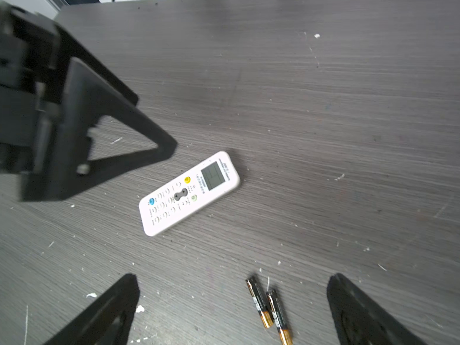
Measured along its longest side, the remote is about 13.1 cm.
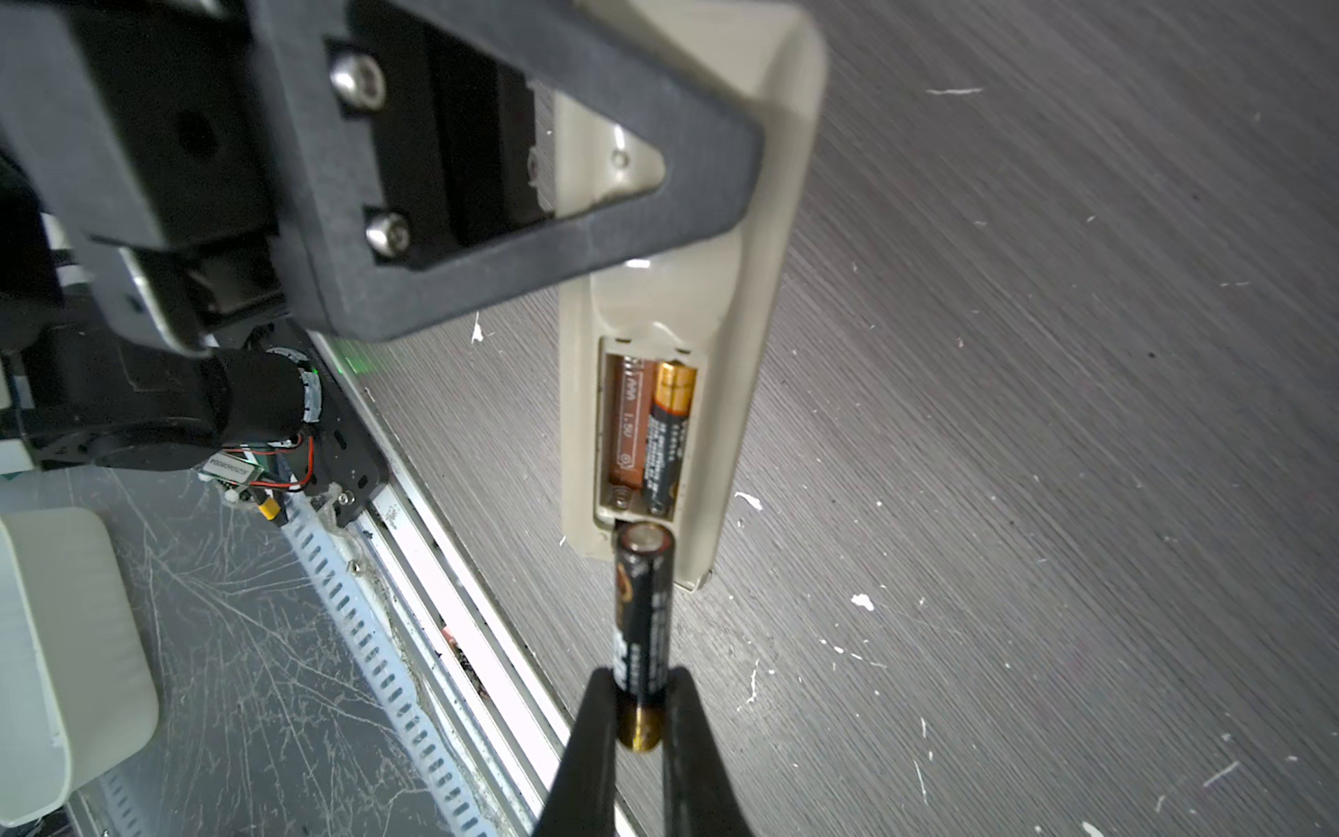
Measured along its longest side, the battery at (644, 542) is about 4.2 cm.
